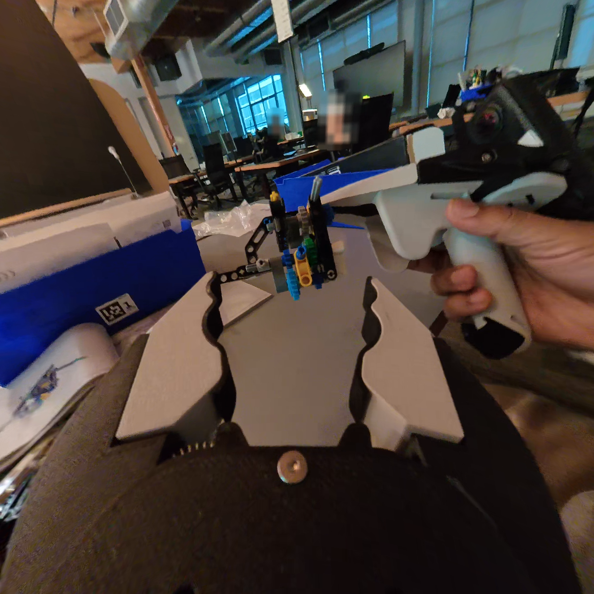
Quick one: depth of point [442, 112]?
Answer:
Approximately 130.7 centimetres.
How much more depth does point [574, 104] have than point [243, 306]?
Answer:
Something like 71.3 centimetres.
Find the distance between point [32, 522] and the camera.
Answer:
Roughly 4.6 centimetres.
